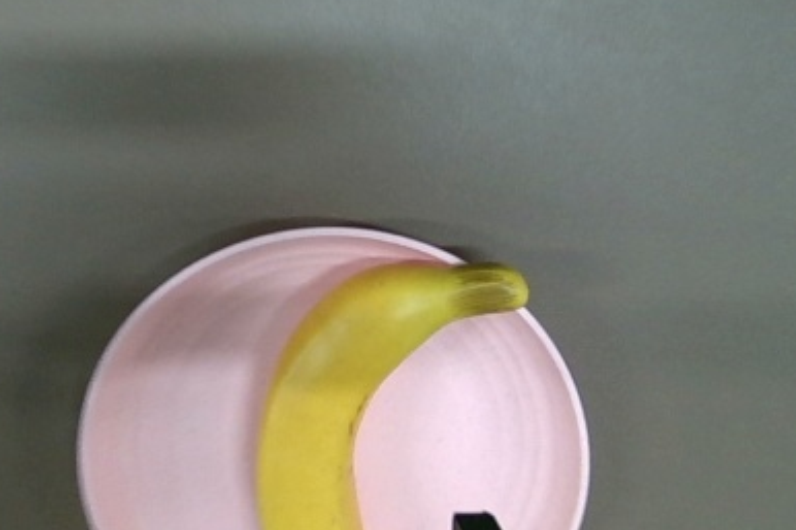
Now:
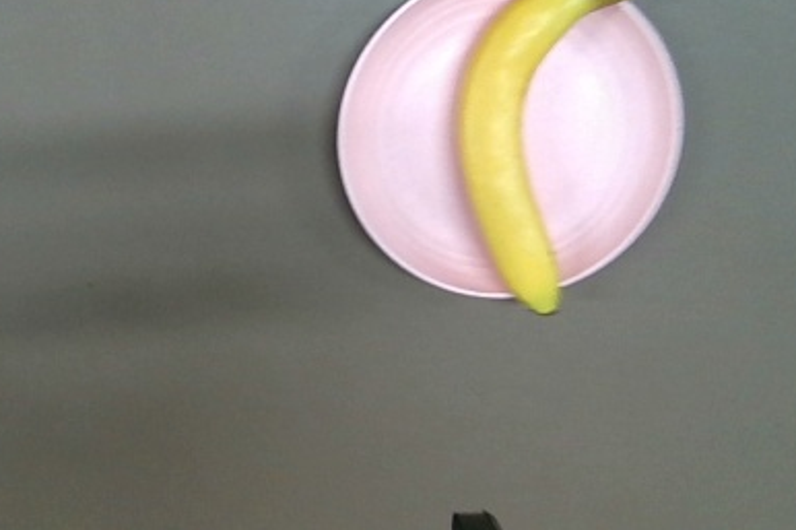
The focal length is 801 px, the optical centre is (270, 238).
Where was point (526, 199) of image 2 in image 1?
out of view
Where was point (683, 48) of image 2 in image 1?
[604, 351]
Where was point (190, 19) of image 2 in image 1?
out of view
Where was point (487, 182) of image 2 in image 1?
out of view
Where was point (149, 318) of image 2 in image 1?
out of view
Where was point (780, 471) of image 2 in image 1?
out of view
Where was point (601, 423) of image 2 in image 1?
out of view
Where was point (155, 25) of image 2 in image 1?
out of view
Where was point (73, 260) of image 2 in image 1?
out of view
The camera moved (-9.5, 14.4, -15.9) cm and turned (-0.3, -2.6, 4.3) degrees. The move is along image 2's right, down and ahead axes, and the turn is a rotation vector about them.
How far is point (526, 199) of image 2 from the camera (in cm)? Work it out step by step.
Match in image 1: out of view, so can't triangulate
Estimated depth ≈ 46.1 cm
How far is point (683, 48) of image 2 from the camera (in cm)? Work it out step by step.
Match in image 1: (604, 351)
Lens distortion: small
Without the rotation = (604, 351) rotated by (0.3, 2.6, -4.3) degrees = (655, 322)
Shift in y = 322 - 48 = 274 px
Pixels from centre = 322 - 238 = 84 px
Depth = (focal length × move down - pixels from centre × move ahead) / shift = (801 × 14.4 - 84 × (-15.9)) / 274 = (11534.4 - (-1335.6)) / 274 = 12870 / 274 = 47.0 cm
